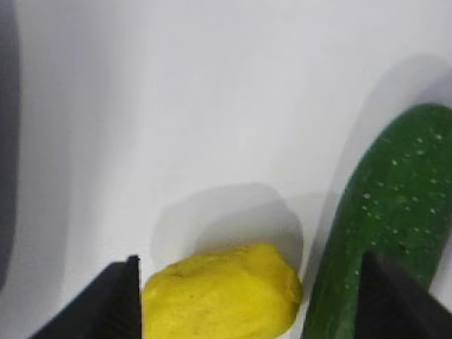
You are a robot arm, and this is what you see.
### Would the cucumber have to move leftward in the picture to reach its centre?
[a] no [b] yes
[b]

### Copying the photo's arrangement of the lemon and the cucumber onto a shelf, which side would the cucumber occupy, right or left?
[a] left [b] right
[b]

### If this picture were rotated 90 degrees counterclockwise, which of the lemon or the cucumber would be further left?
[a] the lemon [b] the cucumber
[b]

